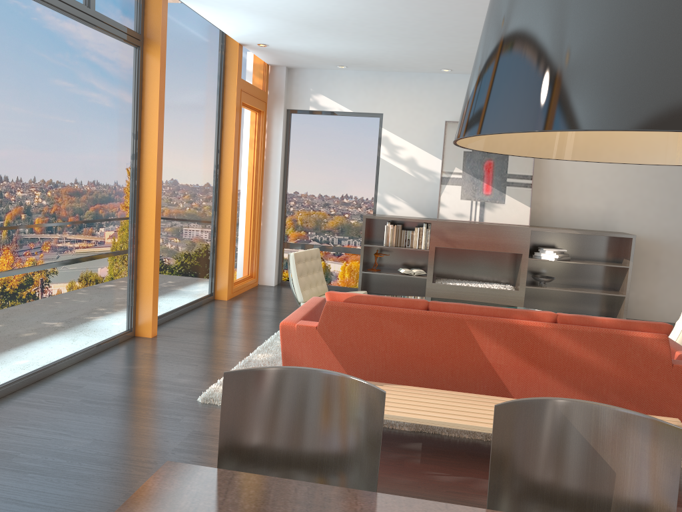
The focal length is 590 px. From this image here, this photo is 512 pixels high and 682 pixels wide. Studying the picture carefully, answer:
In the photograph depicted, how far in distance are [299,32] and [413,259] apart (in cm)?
344

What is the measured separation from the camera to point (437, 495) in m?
3.00

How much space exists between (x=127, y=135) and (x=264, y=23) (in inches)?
77.3

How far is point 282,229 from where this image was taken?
876cm

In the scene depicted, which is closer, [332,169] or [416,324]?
[416,324]

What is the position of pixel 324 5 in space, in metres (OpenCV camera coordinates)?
(-0.15, -2.23, 5.37)

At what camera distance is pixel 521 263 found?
752 centimetres

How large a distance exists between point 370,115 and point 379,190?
1.07 m

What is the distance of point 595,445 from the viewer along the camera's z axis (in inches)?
64.9

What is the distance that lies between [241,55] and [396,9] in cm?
254

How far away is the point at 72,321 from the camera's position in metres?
4.62

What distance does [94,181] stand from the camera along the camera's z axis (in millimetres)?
4748

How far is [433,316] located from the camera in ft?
11.7

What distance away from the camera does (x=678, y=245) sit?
7.80 metres

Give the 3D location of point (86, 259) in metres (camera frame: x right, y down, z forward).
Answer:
(-2.04, 0.07, 4.73)

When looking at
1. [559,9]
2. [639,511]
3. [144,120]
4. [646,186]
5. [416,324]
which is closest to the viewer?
[559,9]

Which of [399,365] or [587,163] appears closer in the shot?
[399,365]

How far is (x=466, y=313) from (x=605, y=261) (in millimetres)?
5009

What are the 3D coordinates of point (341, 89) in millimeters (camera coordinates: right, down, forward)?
(14, -2281, 8367)

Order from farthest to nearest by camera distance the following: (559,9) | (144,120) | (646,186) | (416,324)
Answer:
(646,186)
(144,120)
(416,324)
(559,9)

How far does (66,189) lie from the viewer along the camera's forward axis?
4.41 metres

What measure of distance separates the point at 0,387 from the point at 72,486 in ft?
4.64

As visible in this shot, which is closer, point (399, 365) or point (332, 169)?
point (399, 365)
